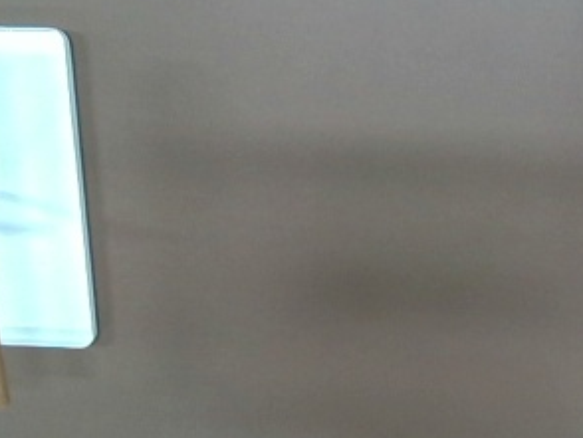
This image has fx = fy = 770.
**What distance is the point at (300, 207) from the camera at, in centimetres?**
around 56.5 centimeters

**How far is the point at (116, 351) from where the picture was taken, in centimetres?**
around 62.9 centimeters

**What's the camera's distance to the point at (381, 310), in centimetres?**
around 57.6 centimeters

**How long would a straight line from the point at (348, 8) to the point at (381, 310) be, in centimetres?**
around 22.0 centimeters

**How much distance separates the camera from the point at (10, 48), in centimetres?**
around 57.0 centimeters

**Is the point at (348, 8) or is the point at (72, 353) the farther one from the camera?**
the point at (72, 353)

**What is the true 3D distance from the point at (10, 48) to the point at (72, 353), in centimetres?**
around 23.5 centimeters

